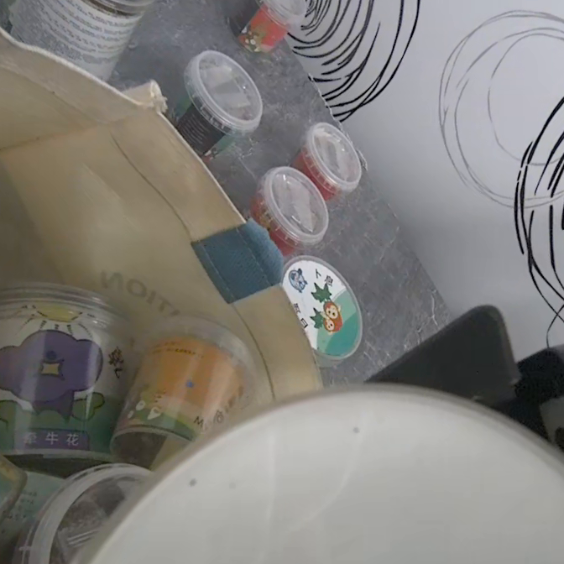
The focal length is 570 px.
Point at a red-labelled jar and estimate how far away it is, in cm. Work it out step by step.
Pixel: (288, 204)
Edges: (263, 178), (318, 241)
Apparent size = sqrt((318 - 263)^2 + (241 - 178)^2) = 84 px
True size: about 6.7 cm
Depth = focal length * true size / apparent size = 570 * 6.7 / 84 = 45.5 cm
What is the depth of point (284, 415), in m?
0.075
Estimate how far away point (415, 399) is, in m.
0.077
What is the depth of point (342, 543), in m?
0.071
